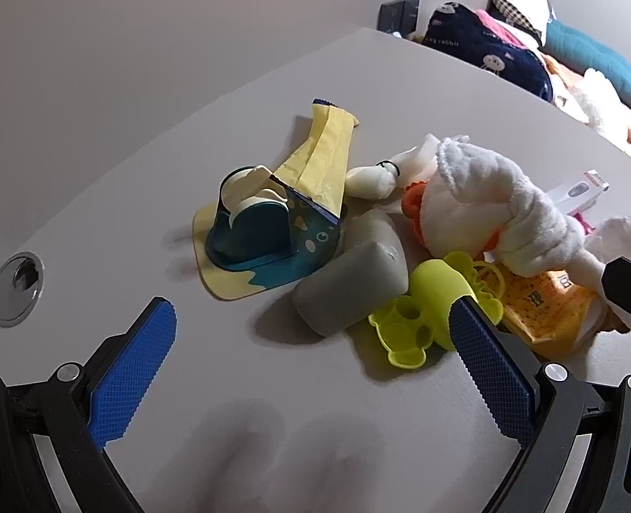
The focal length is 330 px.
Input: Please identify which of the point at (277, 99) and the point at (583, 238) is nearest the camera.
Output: point at (583, 238)
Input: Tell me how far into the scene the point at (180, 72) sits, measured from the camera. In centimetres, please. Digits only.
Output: 24.9
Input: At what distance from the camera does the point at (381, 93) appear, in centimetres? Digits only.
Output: 32.9
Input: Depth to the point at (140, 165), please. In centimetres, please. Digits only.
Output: 25.1
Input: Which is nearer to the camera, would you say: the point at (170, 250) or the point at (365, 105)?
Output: point at (170, 250)
